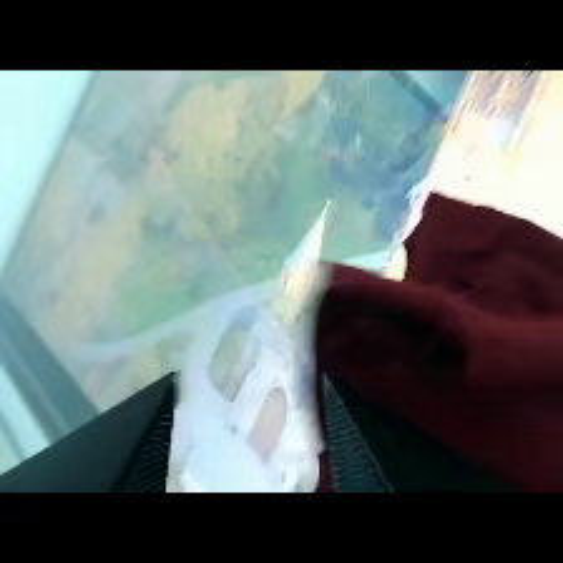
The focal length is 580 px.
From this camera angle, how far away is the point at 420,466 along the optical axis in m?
0.131

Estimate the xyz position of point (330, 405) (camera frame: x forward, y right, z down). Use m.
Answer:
(0.186, 0.028, 0.030)

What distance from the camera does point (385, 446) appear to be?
0.142 m

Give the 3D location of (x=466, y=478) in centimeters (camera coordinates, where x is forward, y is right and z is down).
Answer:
(12.7, 4.9, 3.7)

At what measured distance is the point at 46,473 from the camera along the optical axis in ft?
0.417

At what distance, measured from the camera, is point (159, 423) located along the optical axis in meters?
0.172

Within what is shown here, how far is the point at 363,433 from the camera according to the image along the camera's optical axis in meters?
0.152

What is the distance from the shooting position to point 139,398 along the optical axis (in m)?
0.173

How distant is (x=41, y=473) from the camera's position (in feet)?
0.417

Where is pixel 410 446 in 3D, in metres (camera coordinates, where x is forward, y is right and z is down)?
(0.141, 0.041, 0.033)

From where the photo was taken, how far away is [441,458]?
13.4 cm

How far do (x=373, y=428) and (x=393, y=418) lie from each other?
0.010m

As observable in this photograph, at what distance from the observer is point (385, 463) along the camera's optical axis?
136mm
